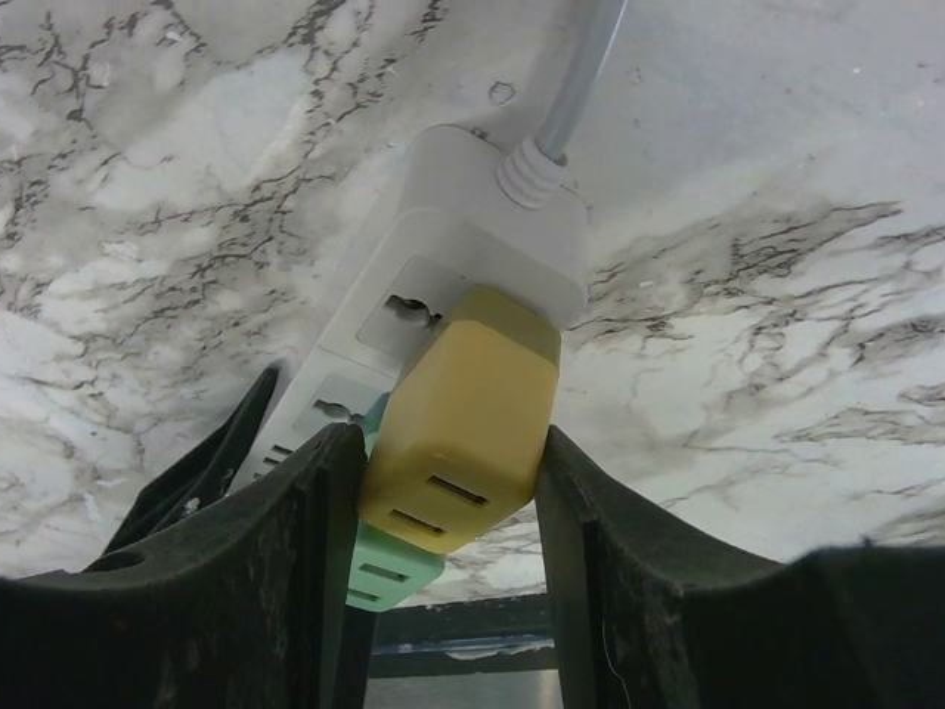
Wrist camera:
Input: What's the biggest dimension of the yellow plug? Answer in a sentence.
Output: The actual length of the yellow plug is close to 0.06 metres.
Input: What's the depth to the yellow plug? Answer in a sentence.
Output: In this image, the depth of the yellow plug is roughly 0.12 metres.
